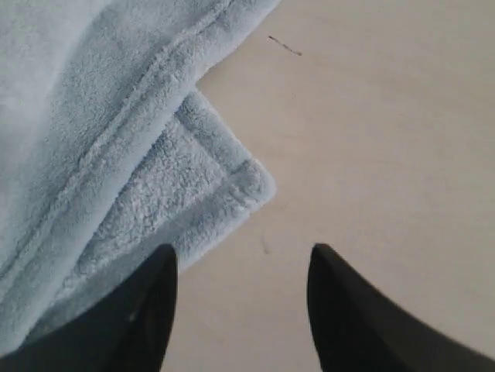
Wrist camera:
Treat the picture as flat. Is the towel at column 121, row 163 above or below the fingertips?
above

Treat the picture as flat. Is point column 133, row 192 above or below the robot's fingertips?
above

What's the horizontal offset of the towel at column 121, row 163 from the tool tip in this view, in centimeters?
left: 7 cm

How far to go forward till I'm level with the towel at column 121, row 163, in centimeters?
about 9 cm

